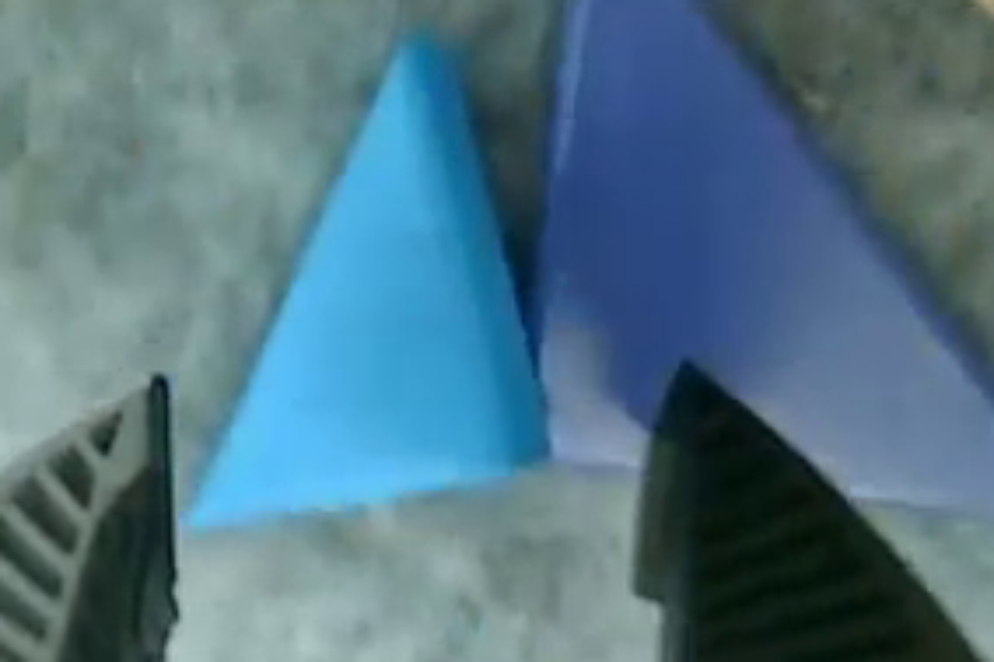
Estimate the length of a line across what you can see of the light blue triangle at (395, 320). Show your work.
Real size ≈ 2.2 cm
Opposite edges: (294, 274), (536, 384)
Size in the image = √((536 − 294)² + (384 − 274)²) = 266 px
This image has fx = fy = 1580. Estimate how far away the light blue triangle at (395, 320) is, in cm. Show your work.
Distance from the camera = focal length × real size / size in the image = 1580 × 2.2 / 266 = 13.1 cm
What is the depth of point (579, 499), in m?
0.142
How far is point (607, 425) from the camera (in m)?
0.134
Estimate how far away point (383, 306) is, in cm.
12.9
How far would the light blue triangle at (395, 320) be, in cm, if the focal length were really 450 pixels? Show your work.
Distance from the camera = focal length × real size / size in the image = 450 × 2.2 / 266 = 3.7 cm
